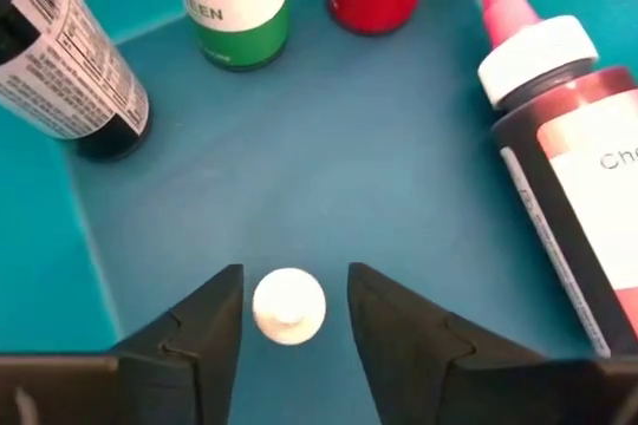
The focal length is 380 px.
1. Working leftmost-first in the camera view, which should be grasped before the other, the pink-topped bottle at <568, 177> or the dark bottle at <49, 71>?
the dark bottle
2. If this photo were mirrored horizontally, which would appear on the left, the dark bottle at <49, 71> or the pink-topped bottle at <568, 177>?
the pink-topped bottle
